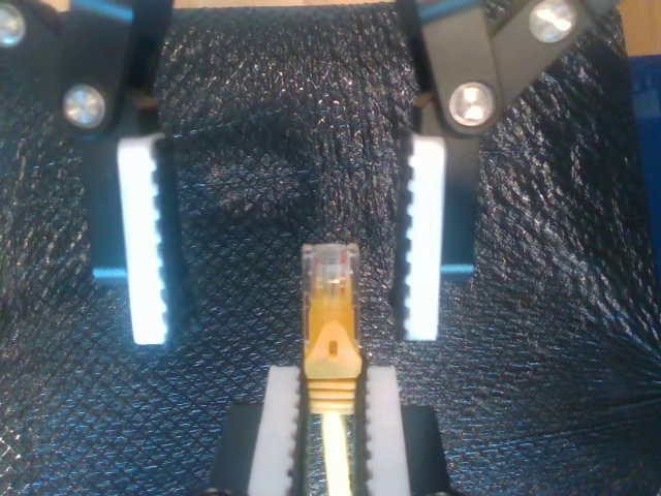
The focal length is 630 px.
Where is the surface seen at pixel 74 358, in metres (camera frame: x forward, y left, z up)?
(0.432, 0.179, -0.077)

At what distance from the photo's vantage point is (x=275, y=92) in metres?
0.467

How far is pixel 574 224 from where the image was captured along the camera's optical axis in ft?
1.546

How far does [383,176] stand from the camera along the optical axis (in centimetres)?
46.4

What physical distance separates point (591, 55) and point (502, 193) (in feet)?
0.443

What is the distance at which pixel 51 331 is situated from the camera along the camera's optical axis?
43.4cm

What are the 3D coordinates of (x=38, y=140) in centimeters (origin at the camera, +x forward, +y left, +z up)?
(44.9, 21.2, 7.5)

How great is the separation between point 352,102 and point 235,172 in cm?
10.1

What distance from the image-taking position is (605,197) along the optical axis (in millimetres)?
478

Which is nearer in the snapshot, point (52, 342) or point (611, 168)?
point (52, 342)

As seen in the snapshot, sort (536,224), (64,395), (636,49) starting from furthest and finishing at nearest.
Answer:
(636,49), (536,224), (64,395)

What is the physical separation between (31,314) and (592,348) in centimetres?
39.5

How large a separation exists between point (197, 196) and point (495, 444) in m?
0.272

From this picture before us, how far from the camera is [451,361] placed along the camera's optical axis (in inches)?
17.61

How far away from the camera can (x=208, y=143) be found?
46.0 cm

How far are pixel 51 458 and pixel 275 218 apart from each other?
0.219 meters

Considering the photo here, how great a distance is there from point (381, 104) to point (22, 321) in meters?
0.297

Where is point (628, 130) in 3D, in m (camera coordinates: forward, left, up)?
(0.490, -0.224, 0.089)

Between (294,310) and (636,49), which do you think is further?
(636,49)

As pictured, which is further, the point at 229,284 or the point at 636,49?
the point at 636,49

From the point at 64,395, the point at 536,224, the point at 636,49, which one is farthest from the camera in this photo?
the point at 636,49

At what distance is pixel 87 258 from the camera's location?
0.442 m

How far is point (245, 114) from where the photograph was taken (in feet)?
1.522
